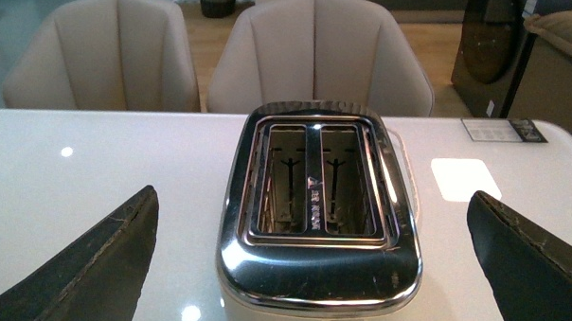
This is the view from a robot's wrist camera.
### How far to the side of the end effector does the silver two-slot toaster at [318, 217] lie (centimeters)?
2.0 centimeters right.

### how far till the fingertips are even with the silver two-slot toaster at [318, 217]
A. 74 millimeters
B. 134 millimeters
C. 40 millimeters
B.

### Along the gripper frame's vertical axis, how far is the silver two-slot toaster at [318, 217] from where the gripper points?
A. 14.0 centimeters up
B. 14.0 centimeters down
B.

